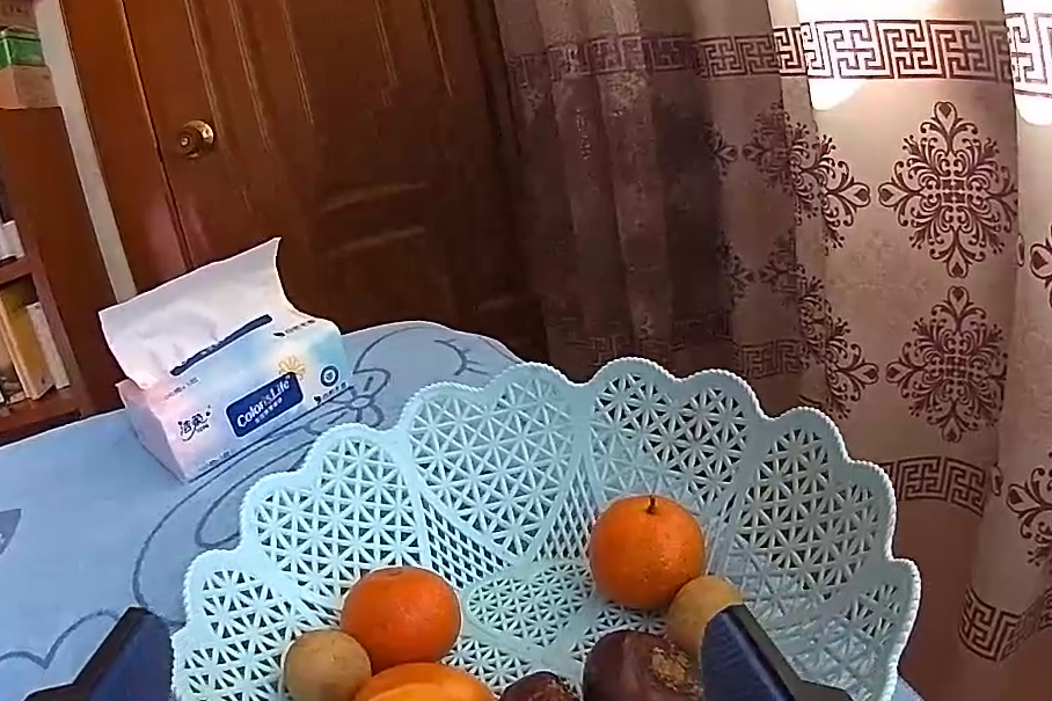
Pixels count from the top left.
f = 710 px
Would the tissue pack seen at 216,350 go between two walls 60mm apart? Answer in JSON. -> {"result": false}
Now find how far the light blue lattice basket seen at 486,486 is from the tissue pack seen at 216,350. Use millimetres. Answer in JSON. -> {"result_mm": 211}
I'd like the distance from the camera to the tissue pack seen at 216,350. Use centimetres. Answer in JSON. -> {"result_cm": 41.7}
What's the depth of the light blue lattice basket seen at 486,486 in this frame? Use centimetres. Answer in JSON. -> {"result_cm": 28.8}
